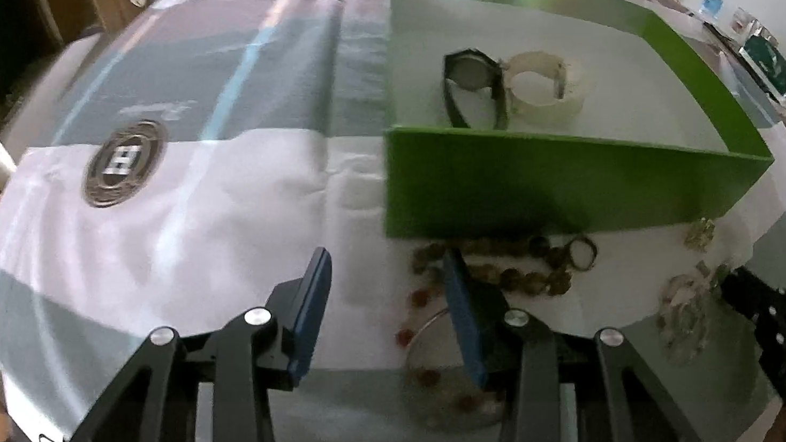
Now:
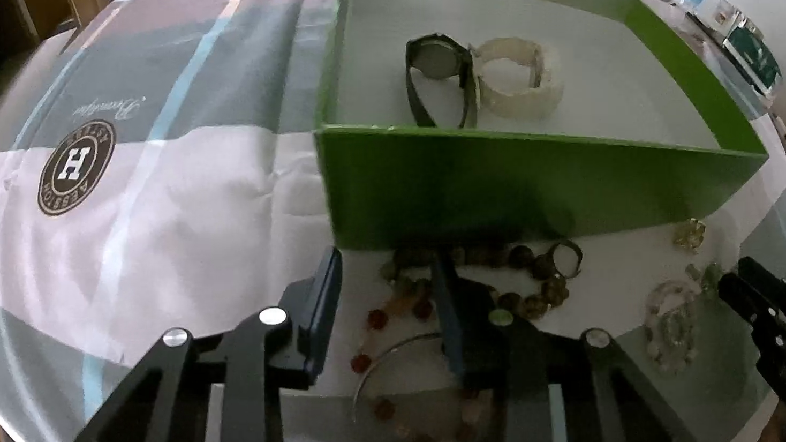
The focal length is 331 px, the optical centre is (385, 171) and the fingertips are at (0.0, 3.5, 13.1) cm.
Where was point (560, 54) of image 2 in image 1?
[582, 67]
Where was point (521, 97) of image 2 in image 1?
[547, 107]
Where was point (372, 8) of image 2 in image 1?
[410, 24]
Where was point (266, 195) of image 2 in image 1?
[320, 191]
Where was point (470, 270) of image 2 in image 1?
[496, 259]
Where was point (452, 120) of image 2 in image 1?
[485, 126]
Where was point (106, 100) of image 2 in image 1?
[152, 102]
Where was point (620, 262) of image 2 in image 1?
[633, 257]
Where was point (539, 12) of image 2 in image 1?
[563, 27]
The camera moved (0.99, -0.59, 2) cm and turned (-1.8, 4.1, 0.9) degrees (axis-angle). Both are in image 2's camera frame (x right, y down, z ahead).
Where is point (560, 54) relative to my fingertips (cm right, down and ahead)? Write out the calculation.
In image 1: (582, 67)
Lens distortion: too large to triangulate
Depth ≈ 24.8 cm
Right of the camera ≈ 15.3 cm
Down from the camera ≈ -10.3 cm
From the fingertips = (right, down, depth) − fingertips = (15.3, -10.3, 24.8) − (0.0, 3.5, 13.1) = (15.3, -13.8, 11.7) cm
Between the fingers? no
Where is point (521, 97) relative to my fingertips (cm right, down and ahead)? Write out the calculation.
In image 1: (547, 107)
Lens distortion: too large to triangulate
Depth ≈ 17.4 cm
Right of the camera ≈ 7.8 cm
Down from the camera ≈ -4.2 cm
From the fingertips = (right, down, depth) − fingertips = (7.8, -4.2, 17.4) − (0.0, 3.5, 13.1) = (7.8, -7.7, 4.3) cm
Between the fingers? no
